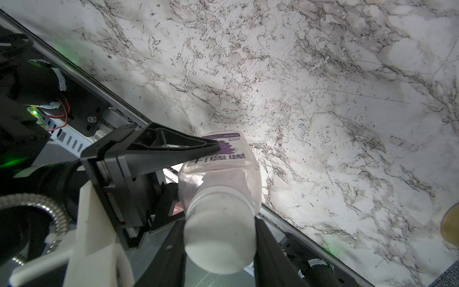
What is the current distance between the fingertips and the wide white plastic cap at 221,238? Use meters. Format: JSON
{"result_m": 0.020}
